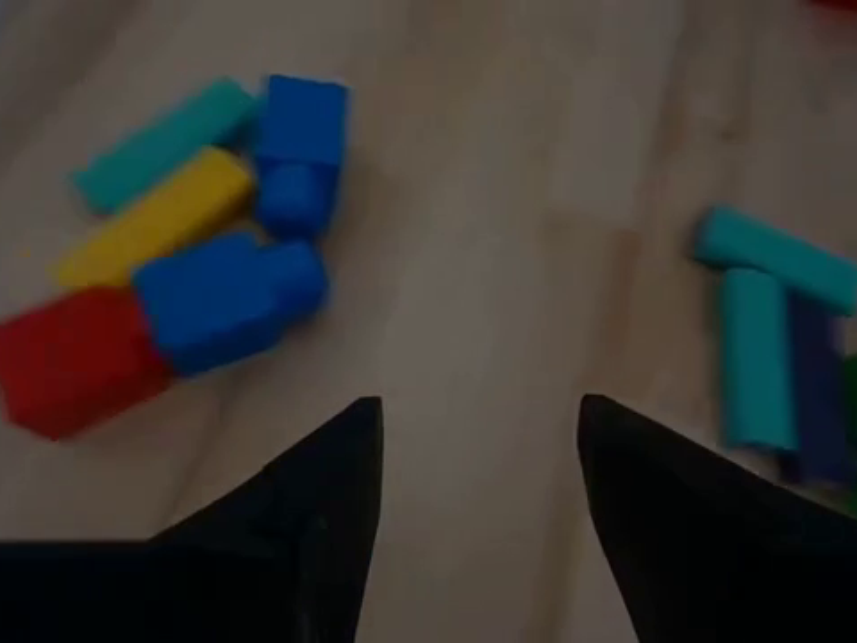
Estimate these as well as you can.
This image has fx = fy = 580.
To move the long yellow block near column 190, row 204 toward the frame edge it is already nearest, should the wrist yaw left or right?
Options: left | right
right
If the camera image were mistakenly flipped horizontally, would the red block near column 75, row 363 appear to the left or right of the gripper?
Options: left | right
right
